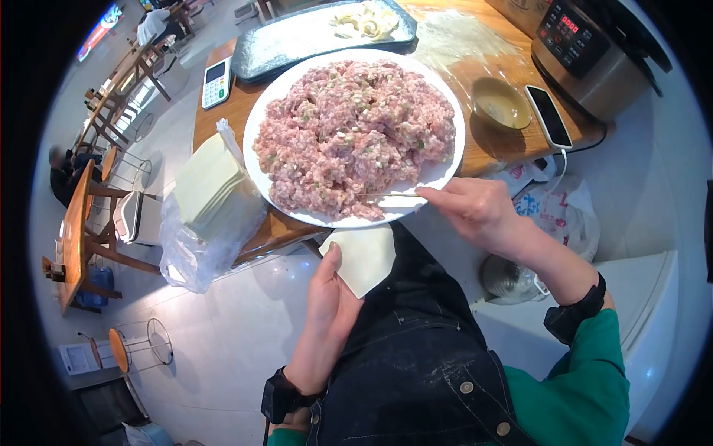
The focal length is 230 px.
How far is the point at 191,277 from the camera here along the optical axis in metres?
0.297

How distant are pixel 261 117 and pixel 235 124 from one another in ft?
0.282

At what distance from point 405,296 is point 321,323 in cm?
20.4

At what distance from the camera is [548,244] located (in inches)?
8.26

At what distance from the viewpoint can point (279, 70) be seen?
343 mm

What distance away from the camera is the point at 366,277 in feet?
0.914

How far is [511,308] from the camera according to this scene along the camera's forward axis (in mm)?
765

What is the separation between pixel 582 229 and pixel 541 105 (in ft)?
2.280

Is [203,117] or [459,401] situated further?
[203,117]

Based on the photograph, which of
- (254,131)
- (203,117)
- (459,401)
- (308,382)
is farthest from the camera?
(203,117)

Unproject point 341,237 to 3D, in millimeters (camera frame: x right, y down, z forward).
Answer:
(-43, 6, 286)

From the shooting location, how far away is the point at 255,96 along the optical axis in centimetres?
36.4

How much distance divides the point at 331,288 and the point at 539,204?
0.913 metres

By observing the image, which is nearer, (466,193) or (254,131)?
(466,193)

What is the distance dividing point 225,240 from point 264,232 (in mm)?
63

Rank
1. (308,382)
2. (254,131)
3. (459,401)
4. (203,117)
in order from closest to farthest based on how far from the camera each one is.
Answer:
(459,401) → (308,382) → (254,131) → (203,117)

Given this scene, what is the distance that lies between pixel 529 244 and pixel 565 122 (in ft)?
1.396

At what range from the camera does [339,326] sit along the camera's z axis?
0.810 feet

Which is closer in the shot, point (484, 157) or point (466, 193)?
point (466, 193)

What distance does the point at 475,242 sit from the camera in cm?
23.6

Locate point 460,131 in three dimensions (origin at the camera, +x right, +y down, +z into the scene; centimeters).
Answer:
(13.3, -15.9, 31.7)

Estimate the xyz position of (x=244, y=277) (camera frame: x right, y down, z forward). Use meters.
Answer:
(-0.674, 0.233, 1.018)

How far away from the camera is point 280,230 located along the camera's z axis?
0.312 metres
